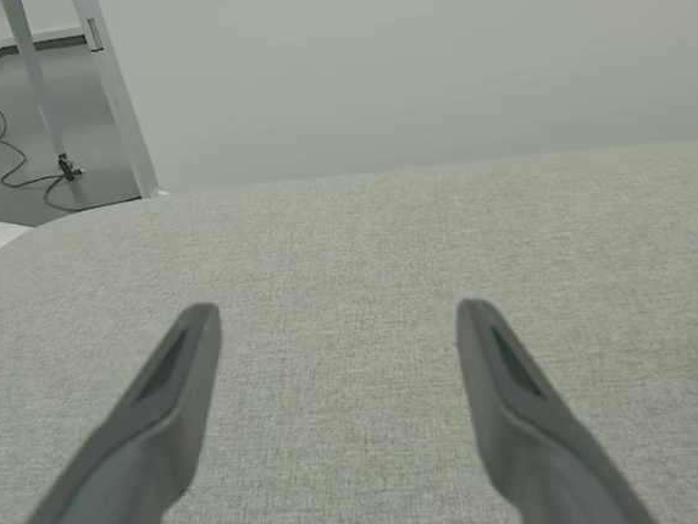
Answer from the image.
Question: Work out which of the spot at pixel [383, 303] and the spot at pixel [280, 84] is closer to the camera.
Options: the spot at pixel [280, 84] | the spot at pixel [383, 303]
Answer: the spot at pixel [383, 303]

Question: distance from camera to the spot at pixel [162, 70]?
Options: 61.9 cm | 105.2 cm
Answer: 61.9 cm

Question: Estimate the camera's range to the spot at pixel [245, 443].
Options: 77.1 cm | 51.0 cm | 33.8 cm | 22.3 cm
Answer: 22.3 cm

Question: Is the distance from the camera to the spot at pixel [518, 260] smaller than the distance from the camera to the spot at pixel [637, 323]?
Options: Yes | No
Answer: No

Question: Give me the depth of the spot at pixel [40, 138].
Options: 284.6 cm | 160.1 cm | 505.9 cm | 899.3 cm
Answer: 160.1 cm

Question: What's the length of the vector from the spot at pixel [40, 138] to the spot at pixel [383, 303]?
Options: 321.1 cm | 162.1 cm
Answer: 162.1 cm

